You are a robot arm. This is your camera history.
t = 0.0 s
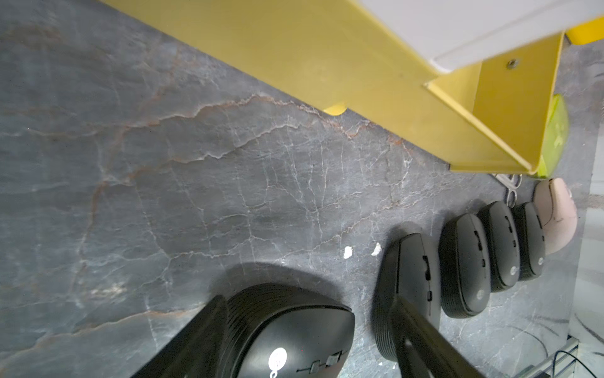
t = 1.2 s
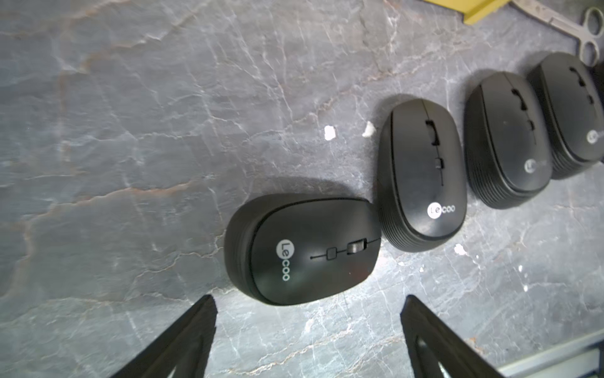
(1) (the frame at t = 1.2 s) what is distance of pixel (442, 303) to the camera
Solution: 17.4 centimetres
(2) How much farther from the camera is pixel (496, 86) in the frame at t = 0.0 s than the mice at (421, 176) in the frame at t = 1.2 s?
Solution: 7.4 centimetres
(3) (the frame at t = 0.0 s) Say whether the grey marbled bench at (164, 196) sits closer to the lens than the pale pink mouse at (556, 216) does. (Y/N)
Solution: Y
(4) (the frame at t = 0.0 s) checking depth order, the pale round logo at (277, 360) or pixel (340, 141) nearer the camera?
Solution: The pale round logo at (277, 360)
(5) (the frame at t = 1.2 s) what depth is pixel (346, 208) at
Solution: 12.5 centimetres
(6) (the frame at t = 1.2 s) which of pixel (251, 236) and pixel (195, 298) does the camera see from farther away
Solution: Pixel (195, 298)
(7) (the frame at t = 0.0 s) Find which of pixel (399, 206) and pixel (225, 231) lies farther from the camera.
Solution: Pixel (399, 206)
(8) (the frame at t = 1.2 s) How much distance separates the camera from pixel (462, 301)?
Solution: 18.0 centimetres
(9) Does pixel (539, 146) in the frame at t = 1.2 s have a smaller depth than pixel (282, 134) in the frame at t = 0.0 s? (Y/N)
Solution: N
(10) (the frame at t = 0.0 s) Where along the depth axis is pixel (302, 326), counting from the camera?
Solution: 10.9 centimetres
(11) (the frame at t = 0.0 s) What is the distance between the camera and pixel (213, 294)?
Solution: 11.5 centimetres
